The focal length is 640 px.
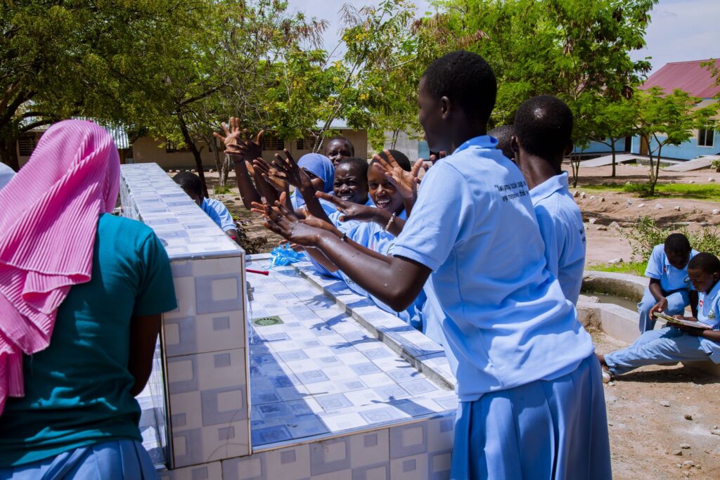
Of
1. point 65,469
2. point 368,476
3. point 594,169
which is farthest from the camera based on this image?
point 594,169

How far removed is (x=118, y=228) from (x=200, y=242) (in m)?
0.38

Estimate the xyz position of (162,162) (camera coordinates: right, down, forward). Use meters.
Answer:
(-9.04, -3.54, 29.22)

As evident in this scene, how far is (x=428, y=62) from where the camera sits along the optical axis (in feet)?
43.6

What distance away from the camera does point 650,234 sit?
966 centimetres

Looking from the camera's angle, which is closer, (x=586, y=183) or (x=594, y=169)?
(x=586, y=183)

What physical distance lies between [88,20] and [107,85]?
103 centimetres

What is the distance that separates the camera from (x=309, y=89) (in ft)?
41.7

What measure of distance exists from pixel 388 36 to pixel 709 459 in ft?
30.1

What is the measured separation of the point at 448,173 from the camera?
169cm

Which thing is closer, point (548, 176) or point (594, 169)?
point (548, 176)

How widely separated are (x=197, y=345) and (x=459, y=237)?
30.1 inches

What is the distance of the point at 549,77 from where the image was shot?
15922mm

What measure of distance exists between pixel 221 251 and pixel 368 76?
1060cm

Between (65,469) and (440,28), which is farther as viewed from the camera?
(440,28)

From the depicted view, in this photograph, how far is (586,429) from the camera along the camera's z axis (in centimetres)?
193

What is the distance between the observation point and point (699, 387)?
524cm

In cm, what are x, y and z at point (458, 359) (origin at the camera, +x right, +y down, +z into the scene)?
(28, 34, 184)

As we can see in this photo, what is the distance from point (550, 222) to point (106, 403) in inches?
57.0

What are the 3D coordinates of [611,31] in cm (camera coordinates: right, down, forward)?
(603, -501, 1530)

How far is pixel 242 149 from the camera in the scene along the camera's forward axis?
359 centimetres

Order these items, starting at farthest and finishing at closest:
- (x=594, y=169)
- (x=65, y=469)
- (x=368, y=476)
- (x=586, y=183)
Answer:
(x=594, y=169)
(x=586, y=183)
(x=368, y=476)
(x=65, y=469)

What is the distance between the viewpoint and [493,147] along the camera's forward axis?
74.0 inches
